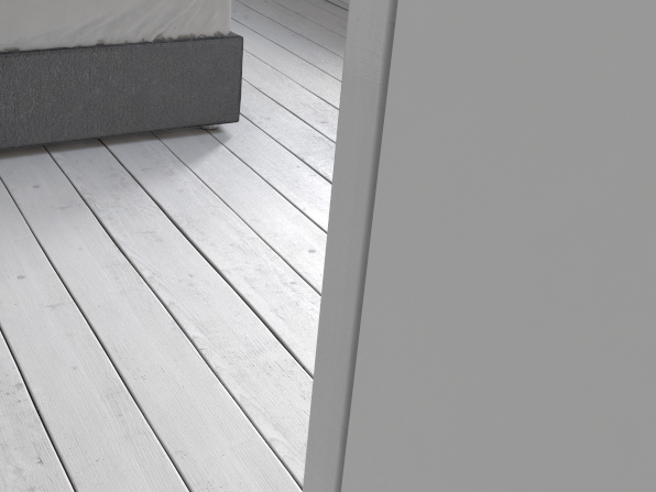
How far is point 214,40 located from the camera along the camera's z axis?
115 inches

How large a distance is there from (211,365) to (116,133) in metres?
1.18

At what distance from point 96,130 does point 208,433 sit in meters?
1.37

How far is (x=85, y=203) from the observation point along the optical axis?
2571mm

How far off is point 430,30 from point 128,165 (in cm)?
241

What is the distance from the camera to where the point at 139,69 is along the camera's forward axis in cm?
284

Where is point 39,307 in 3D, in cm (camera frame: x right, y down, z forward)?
(-62, 13, 207)

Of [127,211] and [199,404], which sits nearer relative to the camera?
[199,404]

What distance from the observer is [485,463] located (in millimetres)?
494

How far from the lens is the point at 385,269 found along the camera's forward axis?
1.78 ft

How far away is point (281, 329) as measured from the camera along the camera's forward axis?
2084mm

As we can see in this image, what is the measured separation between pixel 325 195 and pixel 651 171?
2367mm

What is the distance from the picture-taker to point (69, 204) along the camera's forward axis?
2.54 meters

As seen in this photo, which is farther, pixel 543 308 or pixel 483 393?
pixel 483 393

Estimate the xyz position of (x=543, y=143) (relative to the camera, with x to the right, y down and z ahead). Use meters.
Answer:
(0.09, -0.04, 0.42)

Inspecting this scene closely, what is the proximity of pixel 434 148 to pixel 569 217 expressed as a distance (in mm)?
94

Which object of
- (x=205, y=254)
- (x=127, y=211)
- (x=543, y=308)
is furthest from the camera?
(x=127, y=211)

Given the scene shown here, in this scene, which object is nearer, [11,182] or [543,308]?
[543,308]

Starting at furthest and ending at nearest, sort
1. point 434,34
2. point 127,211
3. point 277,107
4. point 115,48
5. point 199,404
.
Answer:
point 277,107 → point 115,48 → point 127,211 → point 199,404 → point 434,34

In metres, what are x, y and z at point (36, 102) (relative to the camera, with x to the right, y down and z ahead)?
(-0.83, -0.41, 2.72)

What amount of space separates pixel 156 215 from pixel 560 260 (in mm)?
2177

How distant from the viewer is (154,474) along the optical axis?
165 centimetres

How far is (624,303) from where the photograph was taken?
0.39m
